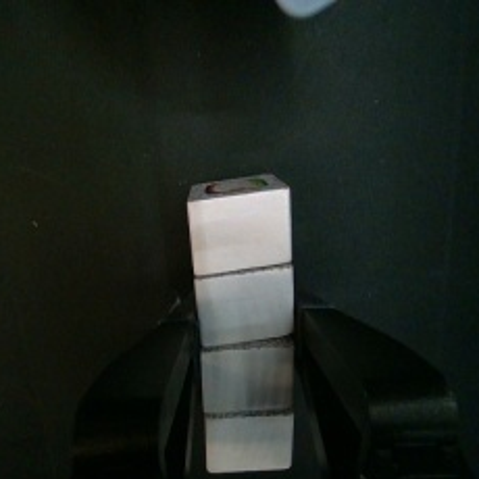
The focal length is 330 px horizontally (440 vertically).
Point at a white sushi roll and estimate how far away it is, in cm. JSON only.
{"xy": [240, 261], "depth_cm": 12.0}
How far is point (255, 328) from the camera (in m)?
0.124
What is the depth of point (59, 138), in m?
0.150
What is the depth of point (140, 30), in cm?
14.5
